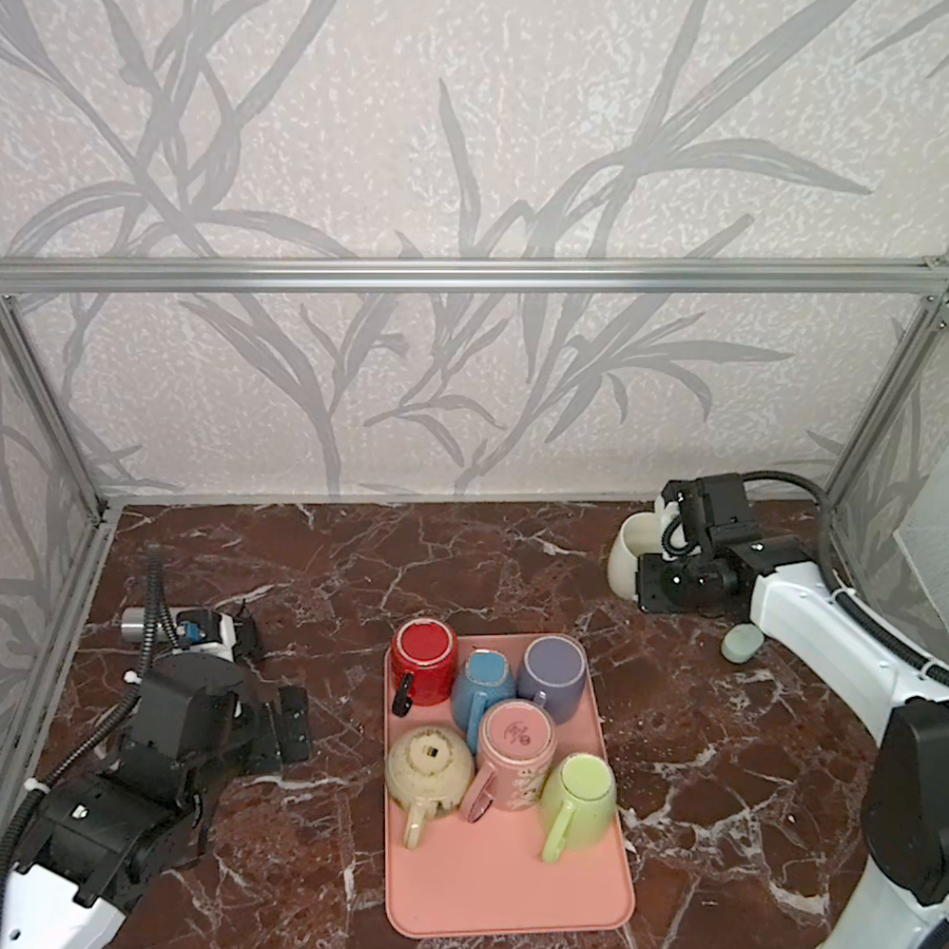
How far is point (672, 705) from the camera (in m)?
1.01
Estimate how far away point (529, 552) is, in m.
1.18
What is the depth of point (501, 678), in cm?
90.9
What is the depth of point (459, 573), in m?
1.15
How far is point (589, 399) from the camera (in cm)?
115.1
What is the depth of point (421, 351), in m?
1.08
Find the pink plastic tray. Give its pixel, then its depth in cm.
(582, 733), 98.2 cm
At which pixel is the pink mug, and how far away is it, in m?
(517, 731), 0.856 m
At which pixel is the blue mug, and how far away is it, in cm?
(485, 675), 91.0 cm
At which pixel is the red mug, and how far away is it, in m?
(424, 646), 0.961 m
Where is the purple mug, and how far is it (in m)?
(554, 664), 0.946 m
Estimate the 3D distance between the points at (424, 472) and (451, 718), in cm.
43.0
